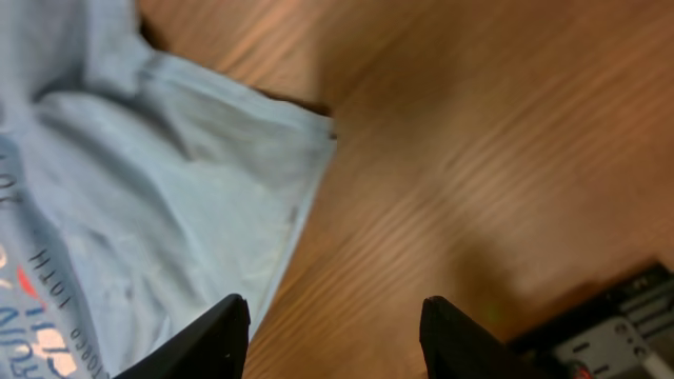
<question>Tell me how far the end effector's fingertips are from the fabric at (162, 166).</question>
<answer>approx. 22 cm</answer>
